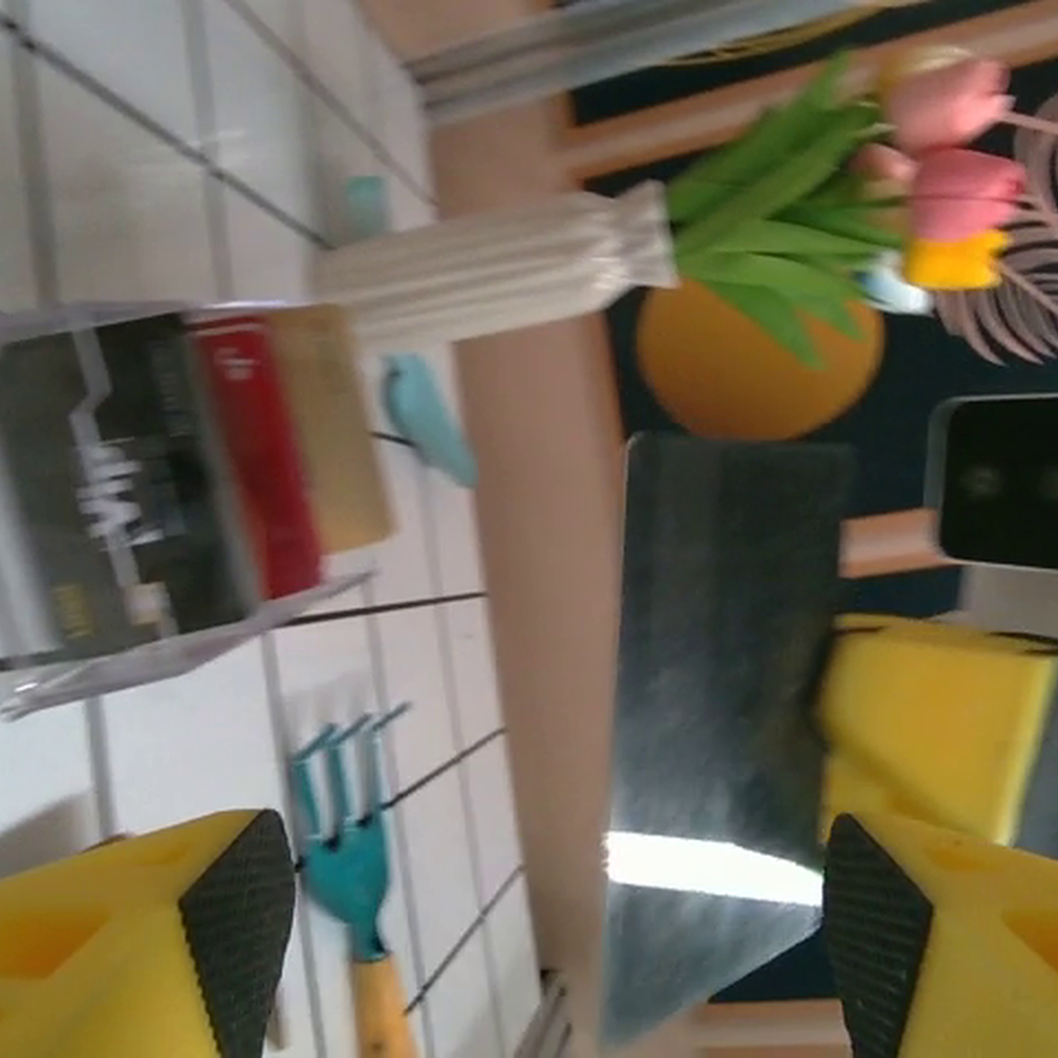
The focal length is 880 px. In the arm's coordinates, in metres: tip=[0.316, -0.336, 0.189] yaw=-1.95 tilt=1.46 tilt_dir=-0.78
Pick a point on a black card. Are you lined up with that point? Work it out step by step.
Black card: pixel (113, 486)
Where the gripper would land, going straight down: left of the picture
Offset right in the picture ≈ 0.047 m
Offset up in the picture ≈ 0.132 m
Picture right, in the arm's axes = (cos(yaw), sin(yaw)) = (cos(-1.95), sin(-1.95)) = (-0.370, -0.929)
Picture up, in the arm's axes = (-sin(yaw), cos(yaw)) = (0.929, -0.370)
Move = offset right * picture right + offset up * picture up = 0.047 * (-0.370, -0.929) + 0.132 * (0.929, -0.370) = (0.105, -0.093) m
Target = tip + move = (0.316, -0.336) + (0.105, -0.093) = (0.421, -0.429) m
Distance to move = sqrt(0.105^2 + (-0.093)^2) = 0.140 m
Lined up (within 0.02 m)? 0.140 >= 0.02, so no
